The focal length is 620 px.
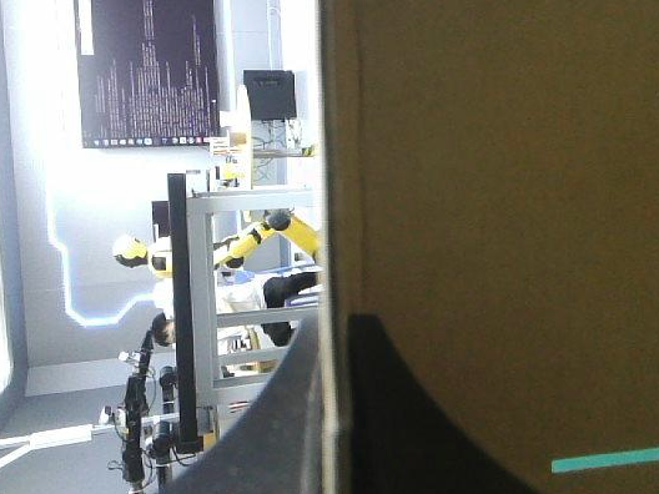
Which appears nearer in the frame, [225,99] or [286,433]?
[286,433]

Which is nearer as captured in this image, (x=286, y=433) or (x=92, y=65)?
(x=286, y=433)

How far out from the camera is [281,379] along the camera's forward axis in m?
0.093

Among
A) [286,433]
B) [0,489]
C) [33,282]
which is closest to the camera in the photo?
[286,433]

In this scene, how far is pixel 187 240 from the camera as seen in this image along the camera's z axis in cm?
156.5

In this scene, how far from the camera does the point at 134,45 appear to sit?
4803 millimetres

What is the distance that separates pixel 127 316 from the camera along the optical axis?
201.59 inches

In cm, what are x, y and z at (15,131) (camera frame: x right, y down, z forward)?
(-240.0, -89.0, 475.7)

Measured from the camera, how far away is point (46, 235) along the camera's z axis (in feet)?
16.111

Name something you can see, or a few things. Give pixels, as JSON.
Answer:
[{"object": "board", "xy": [533, 180]}]

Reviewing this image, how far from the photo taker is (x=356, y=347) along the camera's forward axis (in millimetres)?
102

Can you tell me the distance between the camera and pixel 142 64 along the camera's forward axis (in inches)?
190.40

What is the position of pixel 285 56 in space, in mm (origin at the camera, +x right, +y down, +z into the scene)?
(-366, -1573, 4999)

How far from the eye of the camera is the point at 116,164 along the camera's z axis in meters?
4.919

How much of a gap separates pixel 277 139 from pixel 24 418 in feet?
9.124

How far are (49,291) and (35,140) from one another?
1.187 m

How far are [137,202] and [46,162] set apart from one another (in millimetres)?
735

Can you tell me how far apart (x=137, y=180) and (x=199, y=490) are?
516.2 cm
